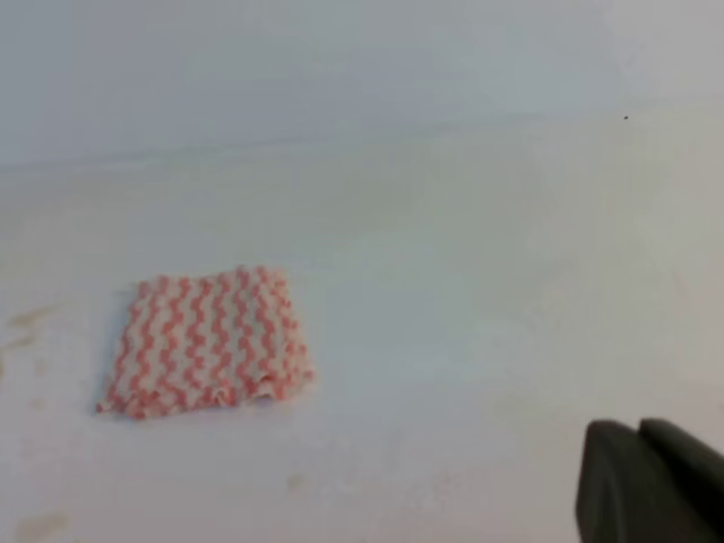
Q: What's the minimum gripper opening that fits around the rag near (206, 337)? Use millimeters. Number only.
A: 97
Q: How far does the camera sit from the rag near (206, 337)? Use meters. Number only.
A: 0.372
